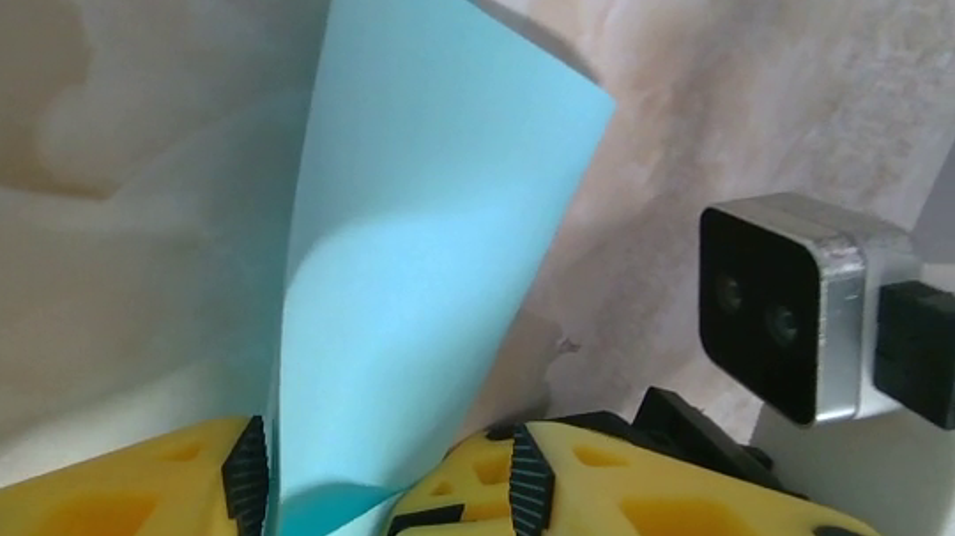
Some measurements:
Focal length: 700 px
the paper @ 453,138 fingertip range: 55 mm.
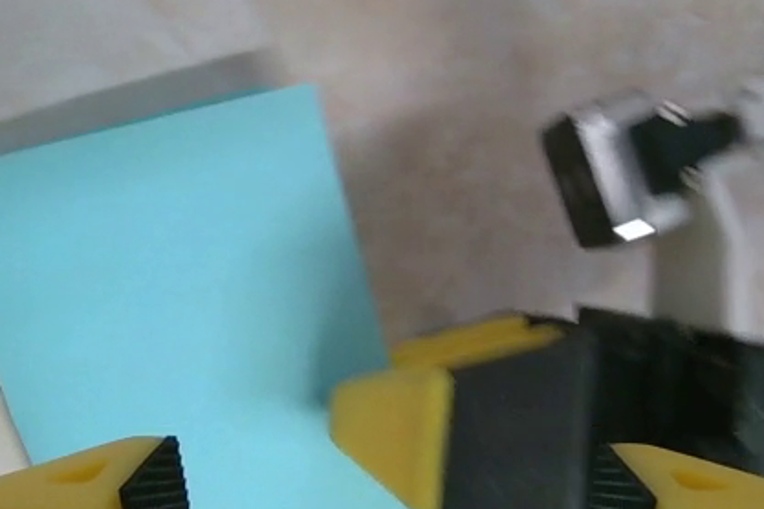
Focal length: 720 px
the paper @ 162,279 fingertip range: 110 mm.
